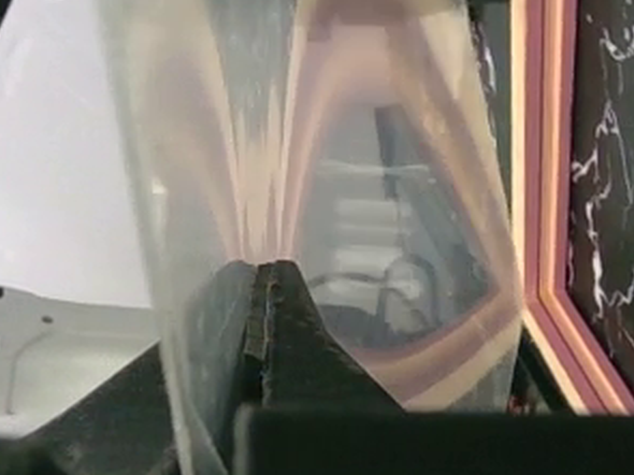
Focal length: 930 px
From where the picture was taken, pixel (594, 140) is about three hundred ninety-four millimetres away.
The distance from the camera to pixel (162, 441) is seventy-six millimetres.
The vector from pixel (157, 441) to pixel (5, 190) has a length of eight hundred twenty-six millimetres.
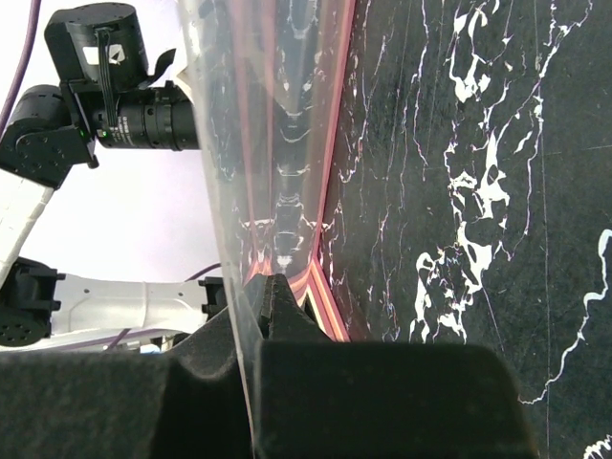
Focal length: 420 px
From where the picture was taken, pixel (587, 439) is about one hundred sixty-two millimetres away.
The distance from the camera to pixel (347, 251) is three hundred ninety-four millimetres.
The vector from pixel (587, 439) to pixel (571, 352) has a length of thirty-three millimetres.
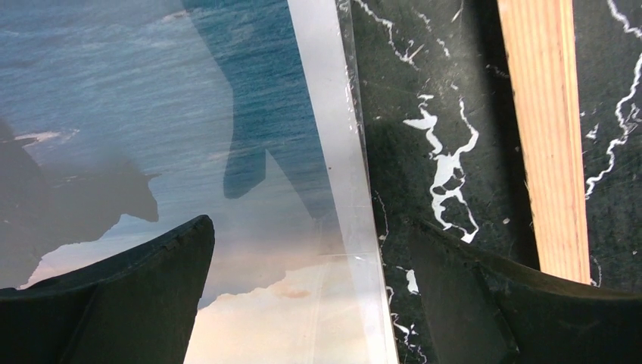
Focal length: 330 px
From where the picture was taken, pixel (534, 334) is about sixty-five millimetres away.
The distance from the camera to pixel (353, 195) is one hundred fifty-five millimetres.
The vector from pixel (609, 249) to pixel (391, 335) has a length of one hundred twenty-seven millimetres.
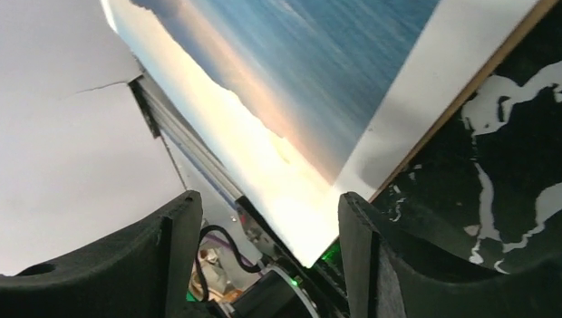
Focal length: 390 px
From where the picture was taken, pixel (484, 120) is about one hundred two millimetres away.
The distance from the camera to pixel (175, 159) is five hundred fifty-six millimetres.
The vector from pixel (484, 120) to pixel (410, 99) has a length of twenty-three millimetres.
